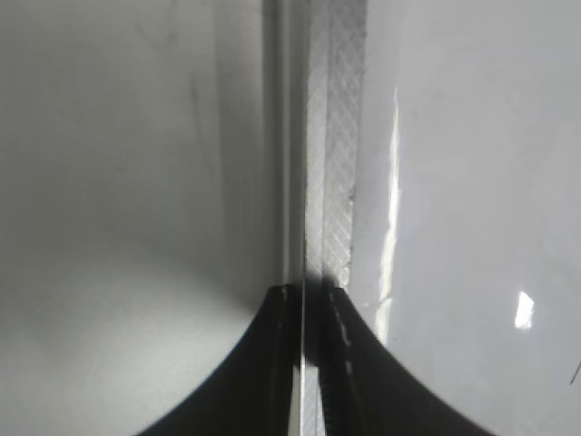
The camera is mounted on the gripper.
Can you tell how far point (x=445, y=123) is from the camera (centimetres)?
around 12.4 centimetres
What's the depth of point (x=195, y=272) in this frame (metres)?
around 0.115 metres
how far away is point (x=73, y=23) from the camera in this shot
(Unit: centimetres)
around 8.7 centimetres
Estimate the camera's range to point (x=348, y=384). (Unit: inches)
around 3.0 inches
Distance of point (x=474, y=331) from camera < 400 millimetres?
yes
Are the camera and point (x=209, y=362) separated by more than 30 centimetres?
no
